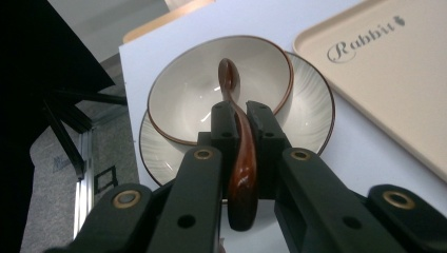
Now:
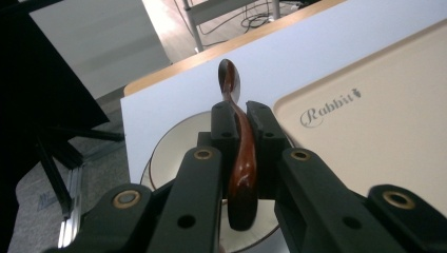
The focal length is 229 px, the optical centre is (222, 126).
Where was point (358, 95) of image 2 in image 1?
[402, 23]
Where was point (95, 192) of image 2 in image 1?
[106, 155]
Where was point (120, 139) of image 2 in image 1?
[126, 102]
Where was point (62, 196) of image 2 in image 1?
[75, 159]
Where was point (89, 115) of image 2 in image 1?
[94, 78]
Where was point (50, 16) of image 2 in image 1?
out of view
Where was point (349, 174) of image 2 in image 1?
[391, 112]
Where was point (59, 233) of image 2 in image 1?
[75, 192]
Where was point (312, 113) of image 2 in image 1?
[342, 47]
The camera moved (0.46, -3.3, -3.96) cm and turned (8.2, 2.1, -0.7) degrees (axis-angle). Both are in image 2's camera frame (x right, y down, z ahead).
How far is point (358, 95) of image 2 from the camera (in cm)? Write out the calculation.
In image 1: (402, 23)
Lens distortion: small
Corrected for the turn = (402, 23) rotated by (-8.2, -2.1, 0.7) degrees = (381, 64)
Shift in y = 64 - 95 = -31 px
Pixels from centre = 64 - 126 = -62 px
Depth = (focal length * move down - pixels from centre * move ahead) / shift = (229 * (-3.3) - (-62) * (-3.96)) / (-31) = (-755.7 - 245.52) / (-31) = -1001.22 / (-31) = 32.3 cm
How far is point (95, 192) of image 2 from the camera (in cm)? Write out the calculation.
In image 1: (106, 155)
Lens distortion: small
Corrected for the turn = (106, 155) rotated by (-8.2, -2.1, 0.7) degrees = (91, 189)
Shift in x = 91 - 95 = -4 px, too small to triangulate
Depth by eye: about 116.3 cm
